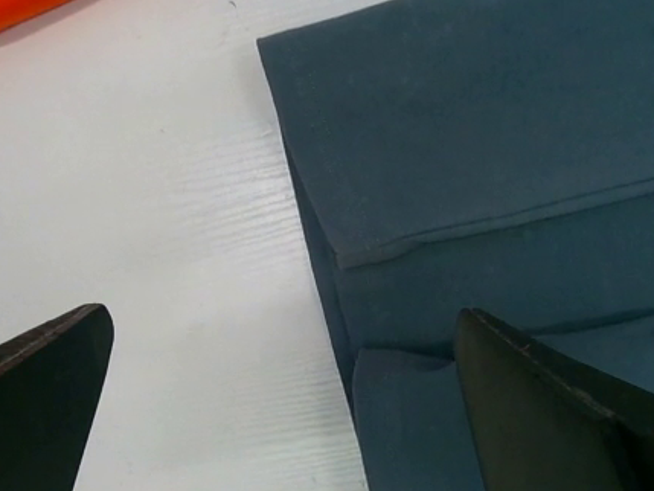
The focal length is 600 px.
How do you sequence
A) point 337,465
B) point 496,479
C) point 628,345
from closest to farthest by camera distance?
point 496,479, point 628,345, point 337,465

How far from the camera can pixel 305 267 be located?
29.9 centimetres

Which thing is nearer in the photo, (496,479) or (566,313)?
(496,479)

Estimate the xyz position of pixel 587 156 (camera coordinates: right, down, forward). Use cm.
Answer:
(11.7, -4.0, 27.1)

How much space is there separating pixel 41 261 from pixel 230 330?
0.11 meters

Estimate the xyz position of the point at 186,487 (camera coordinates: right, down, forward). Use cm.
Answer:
(-7.5, 12.8, 31.1)

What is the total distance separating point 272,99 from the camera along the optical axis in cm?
29.9

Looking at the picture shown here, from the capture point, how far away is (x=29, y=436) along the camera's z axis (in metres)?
0.10

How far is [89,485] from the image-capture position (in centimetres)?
32.0

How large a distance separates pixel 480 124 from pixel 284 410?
6.68 inches

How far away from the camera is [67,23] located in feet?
1.03

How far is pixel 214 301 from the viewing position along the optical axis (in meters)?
0.31

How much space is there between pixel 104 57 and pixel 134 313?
0.14 m

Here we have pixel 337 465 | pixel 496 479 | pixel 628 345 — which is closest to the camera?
pixel 496 479

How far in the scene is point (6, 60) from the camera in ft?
1.05

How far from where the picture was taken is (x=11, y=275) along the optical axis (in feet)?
1.06

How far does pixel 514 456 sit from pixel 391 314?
18.0 cm

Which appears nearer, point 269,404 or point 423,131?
point 423,131

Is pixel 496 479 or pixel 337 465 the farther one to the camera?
pixel 337 465

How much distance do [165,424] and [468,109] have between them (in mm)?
221

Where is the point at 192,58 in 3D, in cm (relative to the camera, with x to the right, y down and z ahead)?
(-6.9, -9.6, 30.4)

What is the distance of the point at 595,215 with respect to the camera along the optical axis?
0.903 ft

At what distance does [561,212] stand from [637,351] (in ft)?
0.23
